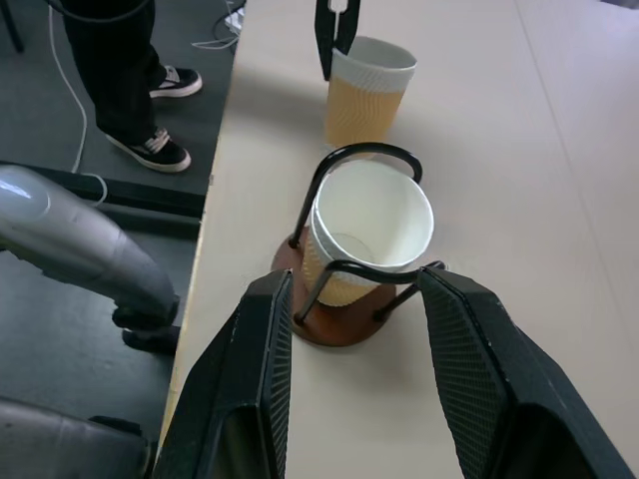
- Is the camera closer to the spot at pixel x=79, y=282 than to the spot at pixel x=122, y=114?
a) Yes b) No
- a
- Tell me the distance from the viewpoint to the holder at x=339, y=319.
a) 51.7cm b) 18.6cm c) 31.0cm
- c
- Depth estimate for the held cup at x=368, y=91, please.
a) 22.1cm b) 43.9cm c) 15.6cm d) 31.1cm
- d
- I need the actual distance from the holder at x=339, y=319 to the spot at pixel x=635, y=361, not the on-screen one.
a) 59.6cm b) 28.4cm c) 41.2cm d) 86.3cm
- b
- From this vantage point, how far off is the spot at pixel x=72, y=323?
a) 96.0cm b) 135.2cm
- a
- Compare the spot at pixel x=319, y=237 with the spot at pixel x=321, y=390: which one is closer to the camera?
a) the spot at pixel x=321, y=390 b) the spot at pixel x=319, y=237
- b
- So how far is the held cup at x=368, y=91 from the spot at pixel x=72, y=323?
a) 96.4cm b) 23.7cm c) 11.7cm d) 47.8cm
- a
